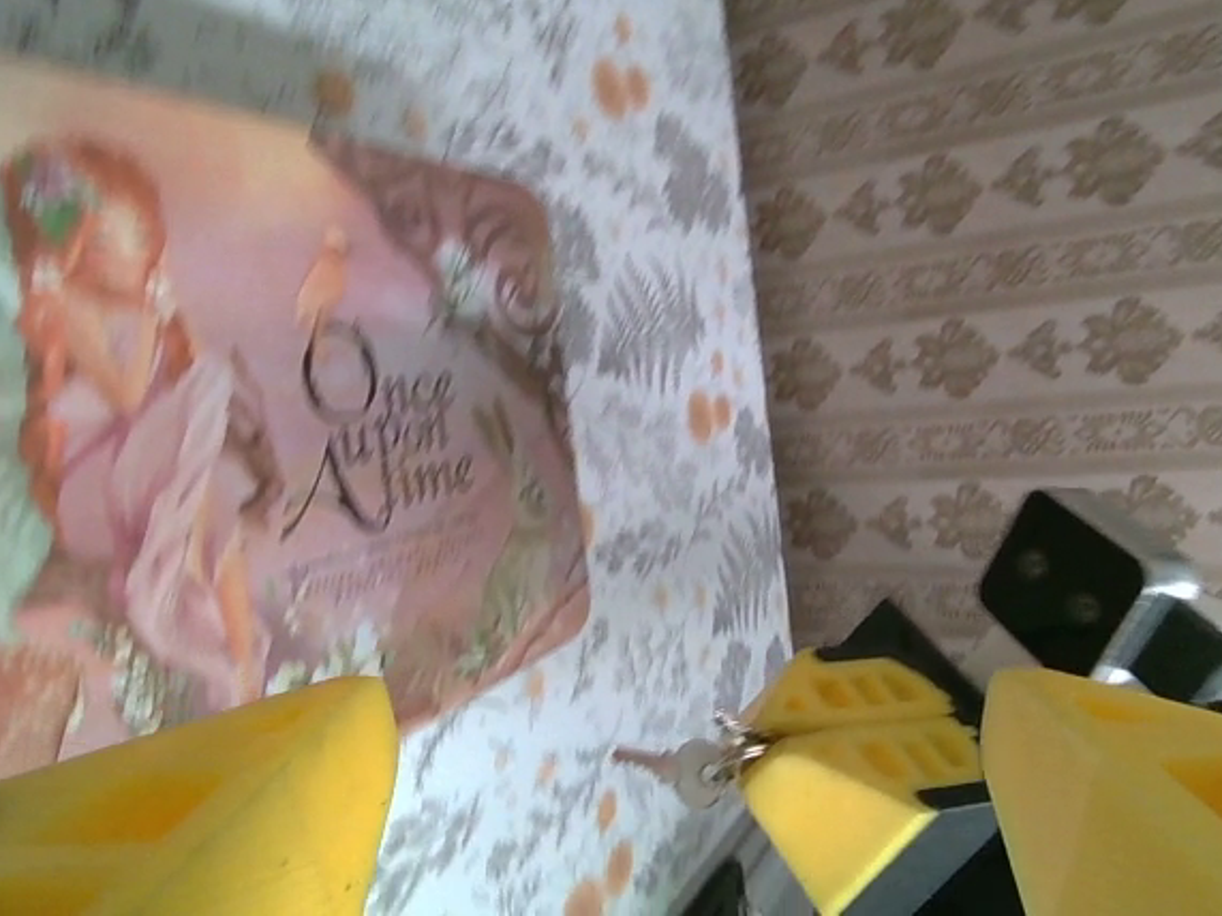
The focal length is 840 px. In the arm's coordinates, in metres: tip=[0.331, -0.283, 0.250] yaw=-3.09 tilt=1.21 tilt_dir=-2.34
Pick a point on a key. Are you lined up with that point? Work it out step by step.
Key: at (690, 767)
Going straight down, the gripper lands at: (19, 674)
Offset right in the picture: about 0.087 m
Offset up in the picture: about -0.024 m
Picture right, in the arm's axes = (cos(yaw), sin(yaw)) = (cos(-3.09), sin(-3.09)) = (-0.999, -0.052)
Picture up, in the arm's axes = (-sin(yaw), cos(yaw)) = (0.052, -0.999)
Move = offset right * picture right + offset up * picture up = 0.087 * (-0.999, -0.052) + (-0.024) * (0.052, -0.999) = (-0.088, 0.019) m
New position = tip + move = (0.331, -0.283) + (-0.088, 0.019) = (0.243, -0.264) m
Distance to move = sqrt((-0.088)^2 + 0.019^2) = 0.090 m
Lined up (within 0.02 m)? 0.090 >= 0.02, so no
